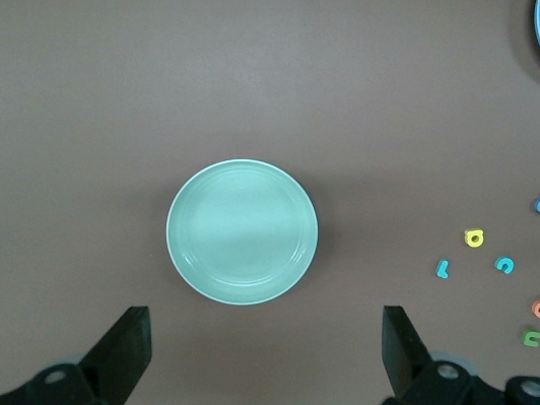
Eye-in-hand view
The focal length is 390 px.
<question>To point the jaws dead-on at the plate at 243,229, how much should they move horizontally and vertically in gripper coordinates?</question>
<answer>Left: 5.8 cm and down: 5.8 cm</answer>
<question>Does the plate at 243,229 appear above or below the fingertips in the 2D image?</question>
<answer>Above</answer>
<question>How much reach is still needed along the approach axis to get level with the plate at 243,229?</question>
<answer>37.0 cm</answer>
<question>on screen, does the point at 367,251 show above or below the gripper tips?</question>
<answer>Above</answer>
